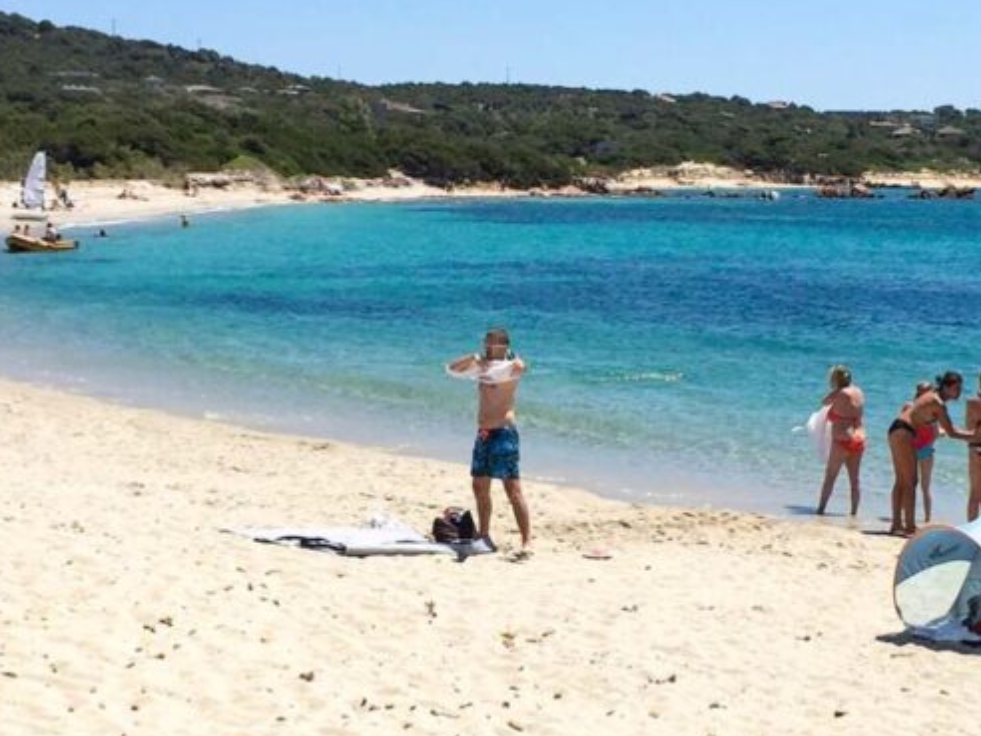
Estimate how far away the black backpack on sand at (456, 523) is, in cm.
1109.4
